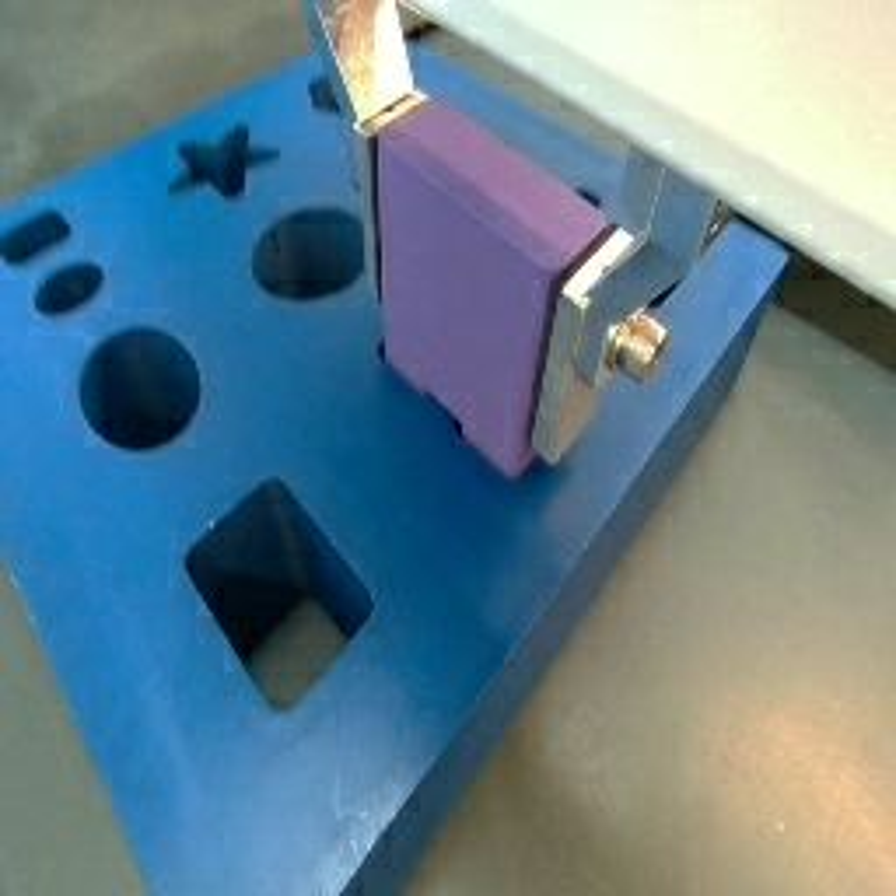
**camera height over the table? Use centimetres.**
16.5

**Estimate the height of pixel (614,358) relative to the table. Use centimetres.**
8.3

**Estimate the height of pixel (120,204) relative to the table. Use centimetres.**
4.5

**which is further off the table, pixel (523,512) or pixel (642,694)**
pixel (523,512)

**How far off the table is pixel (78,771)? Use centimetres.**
0.0

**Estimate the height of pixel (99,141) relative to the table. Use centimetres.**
1.8

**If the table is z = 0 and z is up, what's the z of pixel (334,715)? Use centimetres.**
4.9

